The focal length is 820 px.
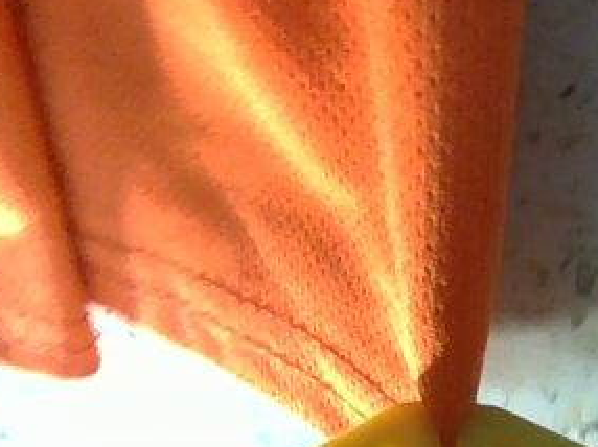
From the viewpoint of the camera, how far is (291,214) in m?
0.106

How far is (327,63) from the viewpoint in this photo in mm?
92

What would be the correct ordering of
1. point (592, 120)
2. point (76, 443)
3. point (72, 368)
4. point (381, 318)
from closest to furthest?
point (592, 120) < point (381, 318) < point (72, 368) < point (76, 443)

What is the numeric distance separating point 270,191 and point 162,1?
27 mm

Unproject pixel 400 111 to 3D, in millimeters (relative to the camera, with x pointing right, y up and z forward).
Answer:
(11, 12, 85)

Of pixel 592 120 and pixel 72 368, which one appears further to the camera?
pixel 72 368

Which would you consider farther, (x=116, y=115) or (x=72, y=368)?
(x=72, y=368)

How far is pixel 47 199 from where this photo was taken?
0.430 ft

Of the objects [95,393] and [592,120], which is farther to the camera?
[95,393]

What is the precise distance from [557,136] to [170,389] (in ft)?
0.307

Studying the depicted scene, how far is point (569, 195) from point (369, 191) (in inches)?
0.92

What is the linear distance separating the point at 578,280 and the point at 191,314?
0.059m

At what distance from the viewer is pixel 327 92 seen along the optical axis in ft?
0.306

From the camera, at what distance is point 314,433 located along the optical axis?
138 mm

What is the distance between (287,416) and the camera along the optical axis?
5.55 inches

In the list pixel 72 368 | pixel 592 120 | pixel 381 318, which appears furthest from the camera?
pixel 72 368

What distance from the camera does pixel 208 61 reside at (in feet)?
0.333

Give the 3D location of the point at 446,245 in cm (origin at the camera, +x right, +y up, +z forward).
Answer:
(1.6, -0.2, 8.9)

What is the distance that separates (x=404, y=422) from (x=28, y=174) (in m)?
0.071

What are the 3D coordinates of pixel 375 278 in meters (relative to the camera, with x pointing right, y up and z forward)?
(0.010, -0.007, 0.102)

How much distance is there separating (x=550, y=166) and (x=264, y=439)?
0.261 feet

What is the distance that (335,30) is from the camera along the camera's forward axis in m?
0.090

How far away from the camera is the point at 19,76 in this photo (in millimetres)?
122
